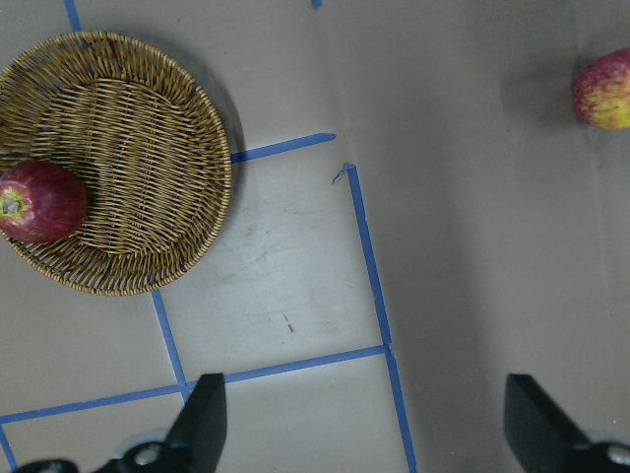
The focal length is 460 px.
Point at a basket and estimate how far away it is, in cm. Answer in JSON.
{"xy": [96, 103], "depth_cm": 45.6}
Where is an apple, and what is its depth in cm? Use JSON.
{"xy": [42, 196], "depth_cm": 41.4}
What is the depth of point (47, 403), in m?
0.54
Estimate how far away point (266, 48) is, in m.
0.44
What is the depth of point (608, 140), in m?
0.45
